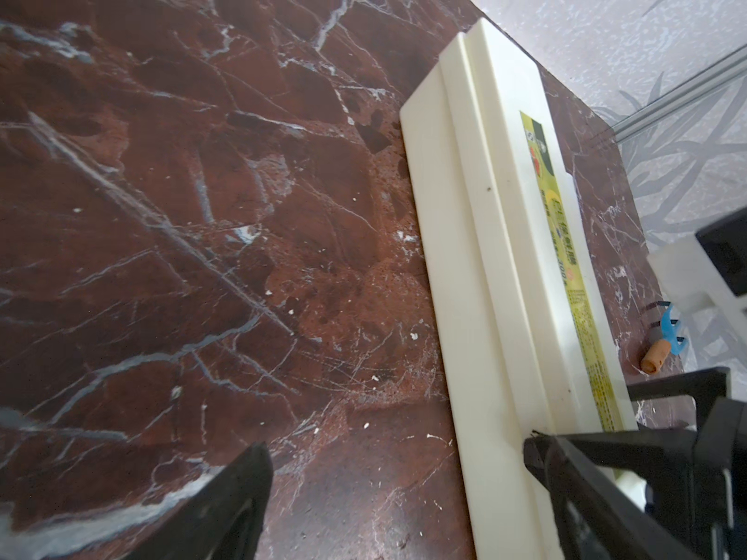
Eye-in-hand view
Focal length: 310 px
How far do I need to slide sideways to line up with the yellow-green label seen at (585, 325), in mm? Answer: Right: 111 mm.
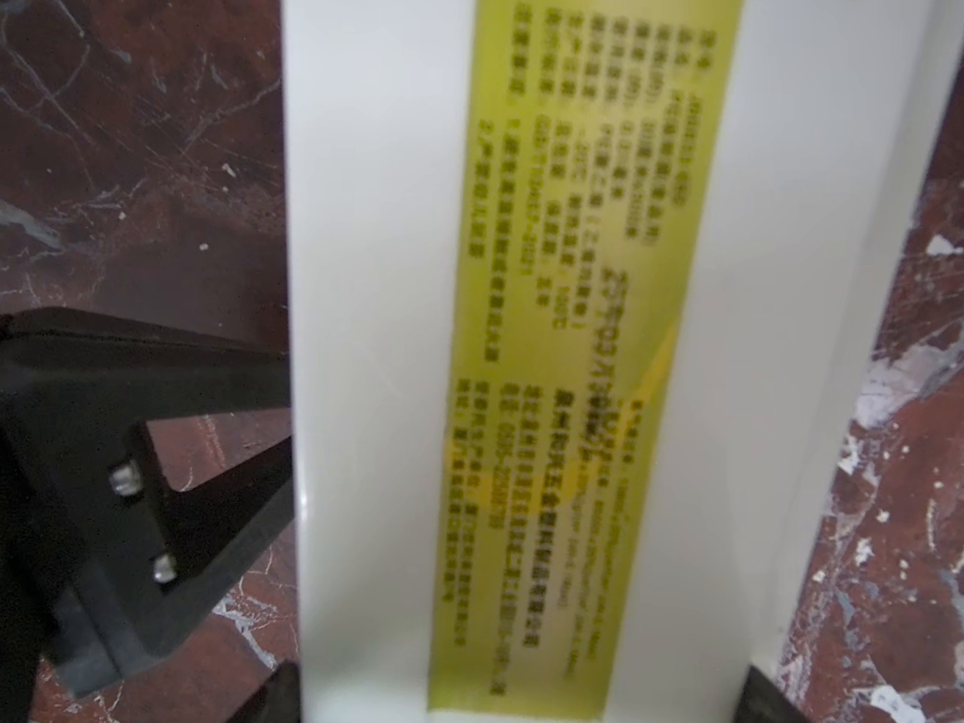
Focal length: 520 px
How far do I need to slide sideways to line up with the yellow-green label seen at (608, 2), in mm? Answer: Right: 10 mm.
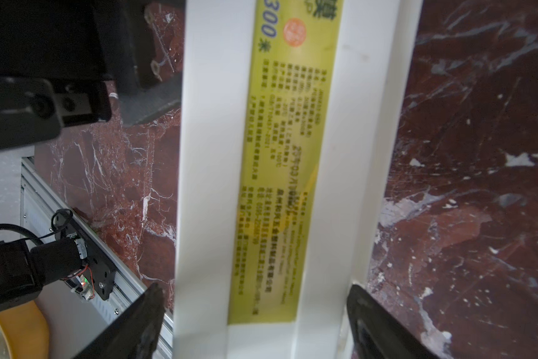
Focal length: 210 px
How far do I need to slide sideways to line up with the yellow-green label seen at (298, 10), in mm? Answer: Right: 14 mm.
